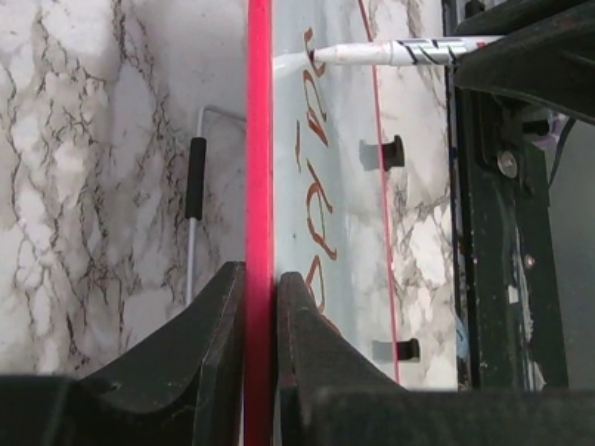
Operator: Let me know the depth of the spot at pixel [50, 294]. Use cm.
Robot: 29.1 cm, roughly.
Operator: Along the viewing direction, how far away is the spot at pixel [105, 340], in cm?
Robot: About 30.2 cm from the camera.
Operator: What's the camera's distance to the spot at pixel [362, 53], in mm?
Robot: Looks like 222 mm.
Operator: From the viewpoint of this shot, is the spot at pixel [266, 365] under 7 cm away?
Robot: No.
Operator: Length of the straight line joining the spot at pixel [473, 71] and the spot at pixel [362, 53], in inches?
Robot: I get 1.7 in.
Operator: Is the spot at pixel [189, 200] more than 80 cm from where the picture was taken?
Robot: No.
